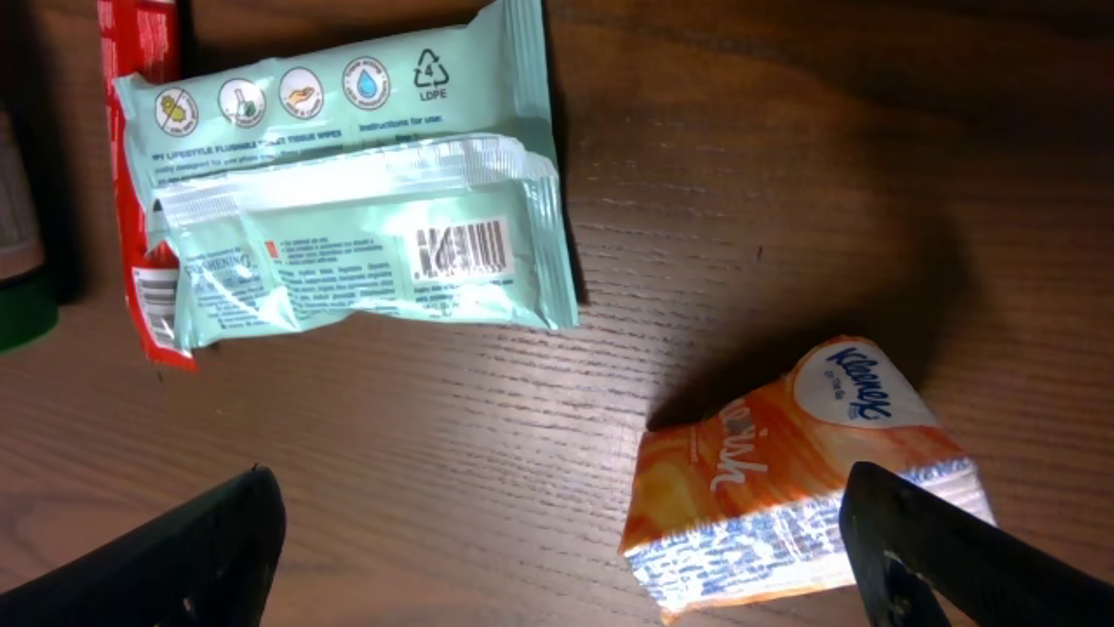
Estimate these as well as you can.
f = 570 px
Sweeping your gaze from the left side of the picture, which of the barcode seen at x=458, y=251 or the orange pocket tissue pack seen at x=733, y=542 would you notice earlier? the barcode
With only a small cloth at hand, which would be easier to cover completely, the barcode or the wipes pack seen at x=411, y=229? the barcode
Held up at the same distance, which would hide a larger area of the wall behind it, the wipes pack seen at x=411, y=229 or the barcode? the wipes pack
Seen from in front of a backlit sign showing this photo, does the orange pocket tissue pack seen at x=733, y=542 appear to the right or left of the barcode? right
